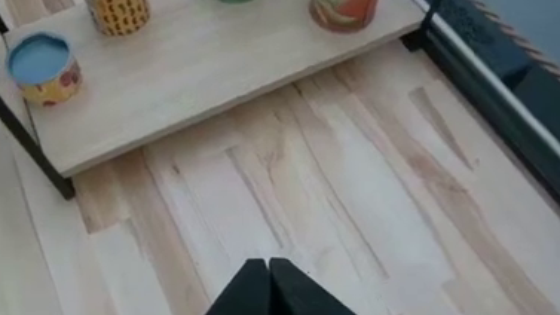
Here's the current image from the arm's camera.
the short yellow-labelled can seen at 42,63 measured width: 0.058 m.
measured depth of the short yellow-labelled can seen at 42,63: 0.458 m.
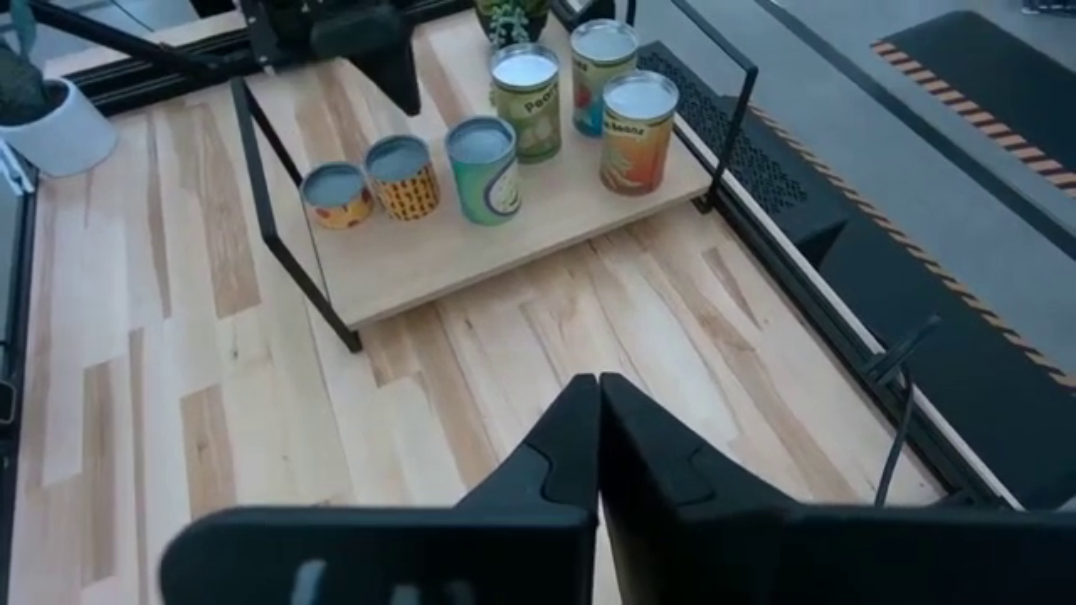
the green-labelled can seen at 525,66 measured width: 0.063 m.
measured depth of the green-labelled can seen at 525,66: 0.529 m.
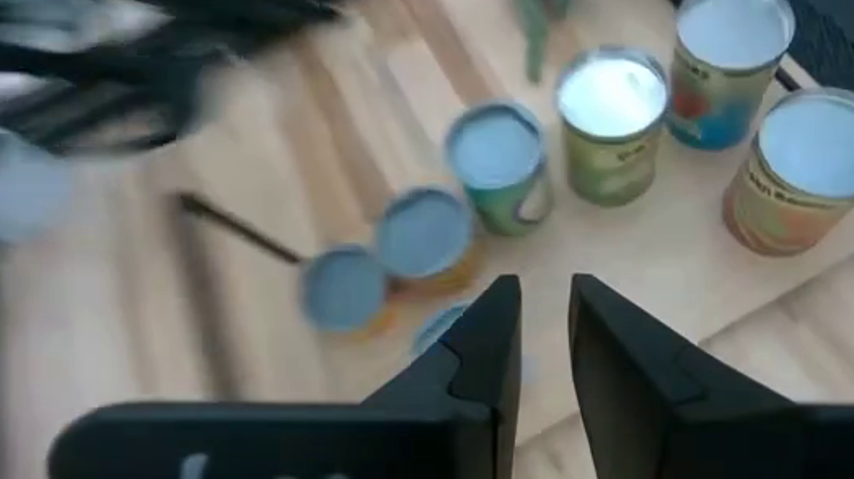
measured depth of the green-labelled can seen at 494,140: 0.347 m.
